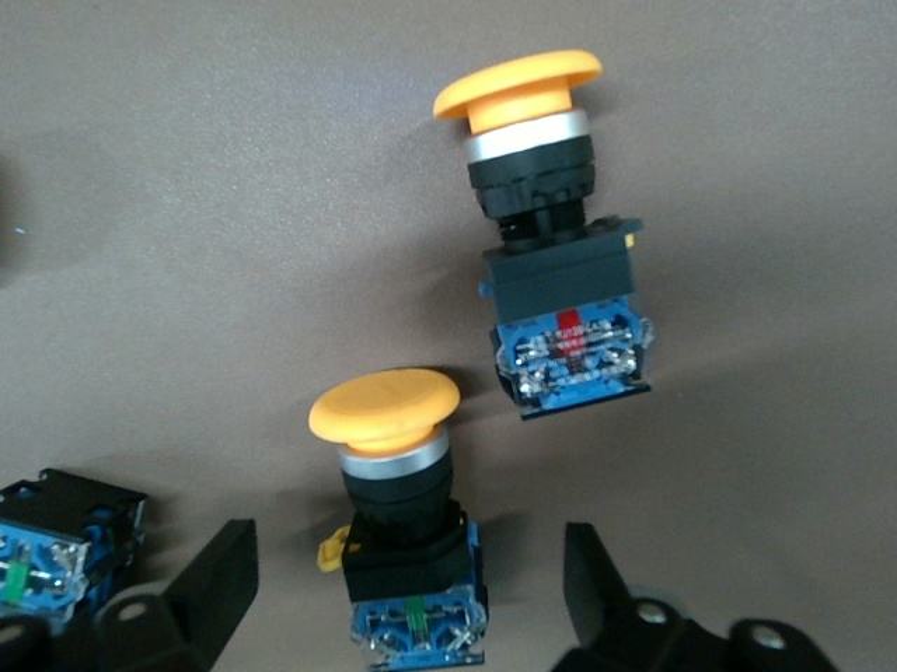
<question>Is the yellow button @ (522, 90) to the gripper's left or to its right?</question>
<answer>right</answer>
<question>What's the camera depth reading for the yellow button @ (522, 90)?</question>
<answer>roughly 118 mm</answer>
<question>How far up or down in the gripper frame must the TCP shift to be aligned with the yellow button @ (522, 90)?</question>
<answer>119 mm up</answer>
